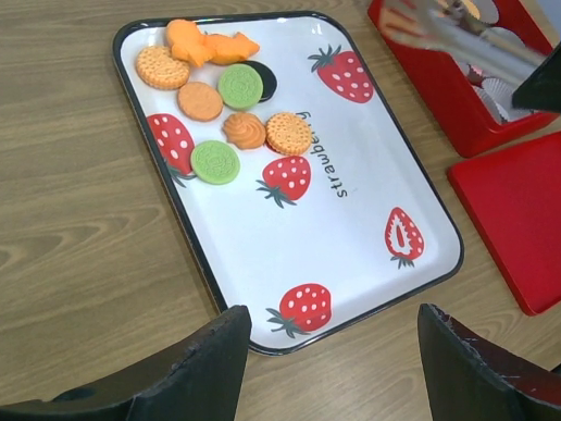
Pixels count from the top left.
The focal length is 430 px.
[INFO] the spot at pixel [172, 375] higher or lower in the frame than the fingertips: lower
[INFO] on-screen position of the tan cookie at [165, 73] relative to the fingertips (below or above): above
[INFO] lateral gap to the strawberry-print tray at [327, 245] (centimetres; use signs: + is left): +0.7
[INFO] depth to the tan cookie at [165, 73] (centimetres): 40.0
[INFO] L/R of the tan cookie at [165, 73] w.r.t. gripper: left
